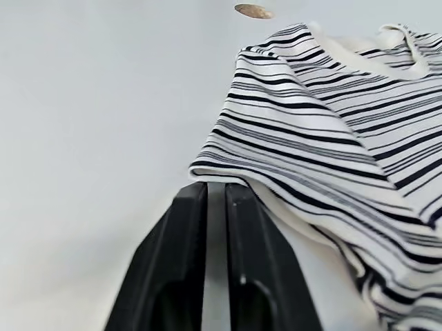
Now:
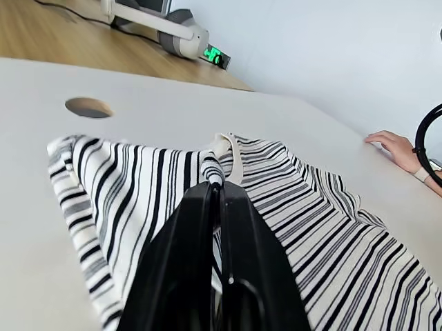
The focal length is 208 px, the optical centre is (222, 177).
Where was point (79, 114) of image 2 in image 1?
[248, 15]
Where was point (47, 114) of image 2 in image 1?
[228, 17]
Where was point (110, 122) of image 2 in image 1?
[273, 22]
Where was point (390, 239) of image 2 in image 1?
out of view
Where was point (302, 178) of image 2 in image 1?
out of view
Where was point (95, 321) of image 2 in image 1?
moved
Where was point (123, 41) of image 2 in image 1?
out of view
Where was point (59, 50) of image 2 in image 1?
out of view
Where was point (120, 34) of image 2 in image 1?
out of view
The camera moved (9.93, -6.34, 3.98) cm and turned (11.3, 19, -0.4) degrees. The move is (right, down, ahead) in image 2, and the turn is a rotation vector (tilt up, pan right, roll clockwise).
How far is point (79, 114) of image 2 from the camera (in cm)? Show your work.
In image 1: (248, 15)
Lens distortion: small
Corrected for the turn = (248, 15) rotated by (-11.3, -19, 0.4) degrees = (180, 71)
Disparity in x = 180 - 79 = 101 px
Pixels from centre = 180 - 222 = -42 px
Depth = (focal length * move right - pixels from centre * move ahead) / disparity = (208 * 9.93 - (-42) * 3.98) / 101 = (2065.44 - (-167.16)) / 101 = 2232.6 / 101 = 22.1 cm
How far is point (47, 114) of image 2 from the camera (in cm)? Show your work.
In image 1: (228, 17)
Lens distortion: small
Corrected for the turn = (228, 17) rotated by (-11.3, -19, 0.4) degrees = (161, 69)
Disparity in x = 161 - 47 = 114 px
Pixels from centre = 161 - 222 = -61 px
Depth = (focal length * move right - pixels from centre * move ahead) / disparity = (208 * 9.93 - (-61) * 3.98) / 114 = (2065.44 - (-242.78)) / 114 = 2308.22 / 114 = 20.2 cm
